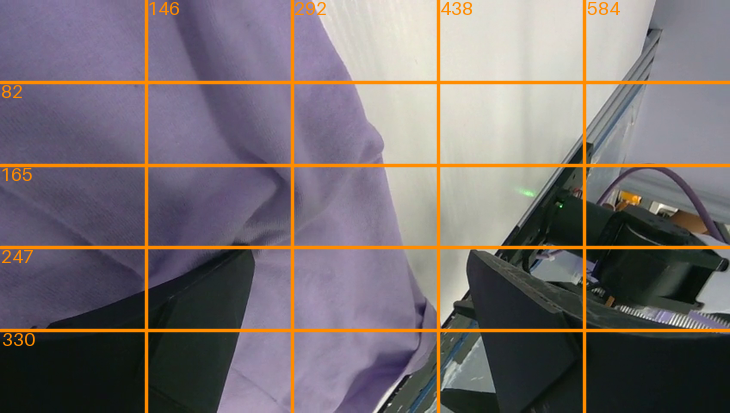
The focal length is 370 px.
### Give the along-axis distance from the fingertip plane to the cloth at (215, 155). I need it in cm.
roughly 1.0 cm

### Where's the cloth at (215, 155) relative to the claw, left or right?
left

